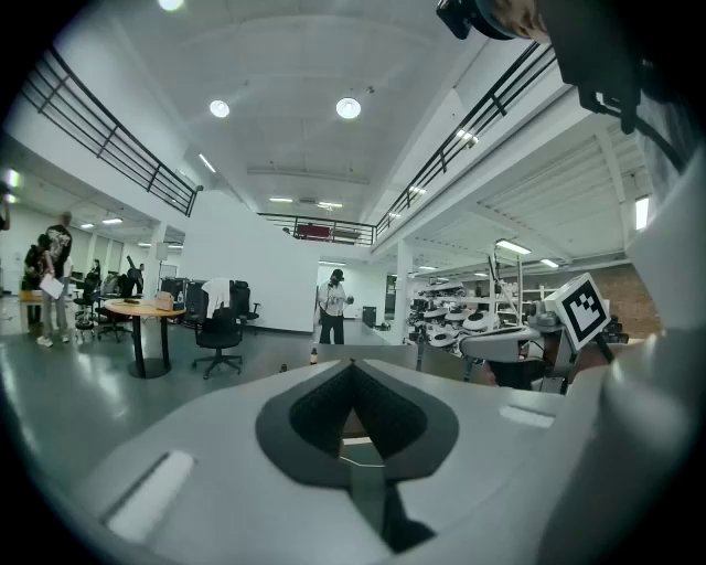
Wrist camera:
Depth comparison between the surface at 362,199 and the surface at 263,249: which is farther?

the surface at 362,199

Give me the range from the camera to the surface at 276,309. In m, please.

about 3.69 metres

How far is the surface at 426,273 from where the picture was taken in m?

about 2.56 metres

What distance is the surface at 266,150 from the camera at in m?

about 4.64 metres

